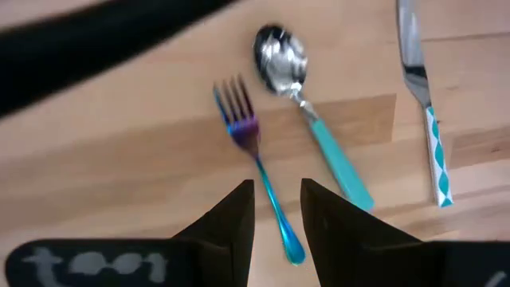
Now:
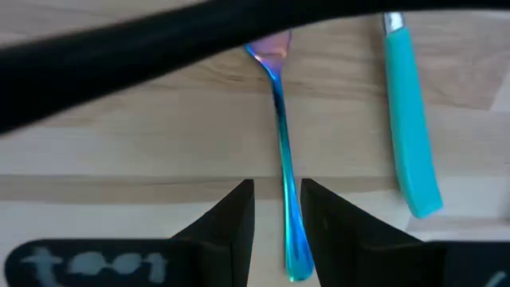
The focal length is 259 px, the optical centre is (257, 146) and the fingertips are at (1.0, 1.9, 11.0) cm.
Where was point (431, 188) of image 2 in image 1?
[363, 191]
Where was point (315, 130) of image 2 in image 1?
[285, 175]
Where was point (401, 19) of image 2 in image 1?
[314, 111]
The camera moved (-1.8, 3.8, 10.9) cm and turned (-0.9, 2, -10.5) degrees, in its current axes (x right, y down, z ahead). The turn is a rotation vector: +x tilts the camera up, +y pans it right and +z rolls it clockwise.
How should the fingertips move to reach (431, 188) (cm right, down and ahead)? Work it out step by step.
In image 1: (363, 191)
Lens distortion: small
Without the rotation = (363, 191) rotated by (0.9, -2, 10.5) degrees = (343, 204)
Disparity in x = 343 - 431 = -88 px
Pixels from centre = 343 - 257 = 86 px
Depth = (focal length * move right - pixels from centre * move ahead) / disparity = (259 * (-1.8) - 86 * 10.9) / (-88) = (-466.2 - 937.4) / (-88) = -1403.6 / (-88) = 15.9 cm
Right of the camera: about 10.9 cm
Down from the camera: about 2.6 cm
From the fingertips = (right, down, depth) - fingertips = (10.9, 2.6, 15.9) - (1.0, 1.9, 11.0) = (9.9, 0.7, 4.9) cm
Is that point where the fingertips would close? no
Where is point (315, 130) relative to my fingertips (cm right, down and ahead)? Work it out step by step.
In image 1: (285, 175)
Lens distortion: small
Without the rotation = (285, 175) rotated by (0.9, -2, 10.5) degrees = (271, 175)
Disparity in y = 175 - 130 = 45 px
Pixels from centre = 175 - 146 = 29 px
Depth = (focal length * move down - pixels from centre * move ahead) / disparity = (259 * 3.8 - 29 * 10.9) / 45 = (984.2 - 316.1) / 45 = 668.1 / 45 = 14.8 cm
Right of the camera = (x - centre x) * depth / focal length = (315 - 257) * 14.8 / 259 = 3.3 cm
Down from the camera = (y - centre y) * depth / focal length = (130 - 146) * 14.8 / 259 = -0.9 cm
From the fingertips = (right, down, depth) - fingertips = (3.3, -0.9, 14.8) - (1.0, 1.9, 11.0) = (2.3, -2.8, 3.8) cm
Is that point where the fingertips would close? no
